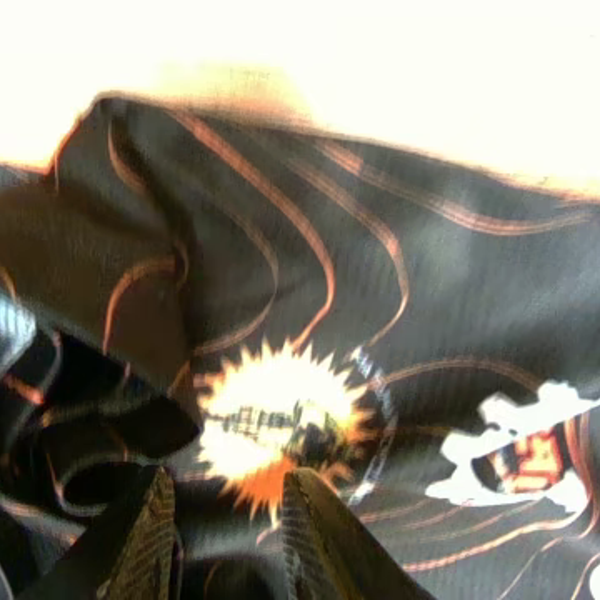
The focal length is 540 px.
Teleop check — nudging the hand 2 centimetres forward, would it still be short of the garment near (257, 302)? Yes.
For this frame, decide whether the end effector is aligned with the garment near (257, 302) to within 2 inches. Yes.
